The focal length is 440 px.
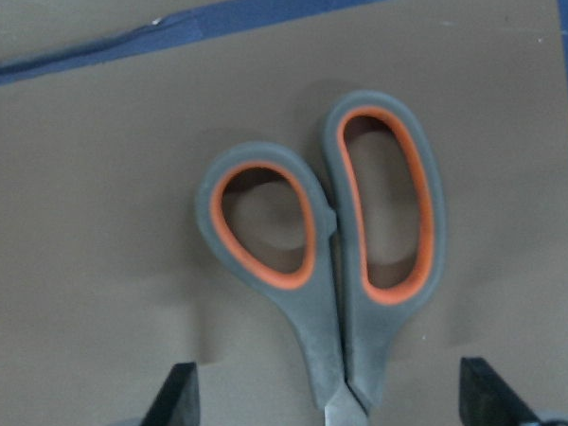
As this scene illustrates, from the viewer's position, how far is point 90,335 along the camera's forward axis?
0.148 metres

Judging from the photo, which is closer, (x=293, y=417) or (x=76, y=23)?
(x=76, y=23)

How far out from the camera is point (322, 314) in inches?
5.50

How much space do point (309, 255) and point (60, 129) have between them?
0.087 meters

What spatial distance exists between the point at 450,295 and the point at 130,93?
12.5 cm

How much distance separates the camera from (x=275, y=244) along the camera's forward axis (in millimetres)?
146

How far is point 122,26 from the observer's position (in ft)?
0.442

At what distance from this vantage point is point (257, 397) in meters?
0.153

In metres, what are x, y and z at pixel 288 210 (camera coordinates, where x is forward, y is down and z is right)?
(0.144, -0.001, 0.001)

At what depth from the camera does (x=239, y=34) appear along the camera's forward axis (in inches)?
5.36

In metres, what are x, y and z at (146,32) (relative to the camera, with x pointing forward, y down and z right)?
(0.135, -0.055, -0.042)

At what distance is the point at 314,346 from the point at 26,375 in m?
0.097

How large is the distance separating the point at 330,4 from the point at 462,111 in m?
0.054

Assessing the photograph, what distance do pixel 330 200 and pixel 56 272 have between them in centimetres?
9.2

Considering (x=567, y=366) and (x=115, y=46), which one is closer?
(x=115, y=46)

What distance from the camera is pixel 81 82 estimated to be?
13.7 centimetres

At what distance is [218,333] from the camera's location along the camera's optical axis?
14.9 cm

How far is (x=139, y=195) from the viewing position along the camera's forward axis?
0.466ft

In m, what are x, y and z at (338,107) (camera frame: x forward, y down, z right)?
(0.139, -0.034, 0.017)

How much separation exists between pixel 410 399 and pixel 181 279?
0.298ft
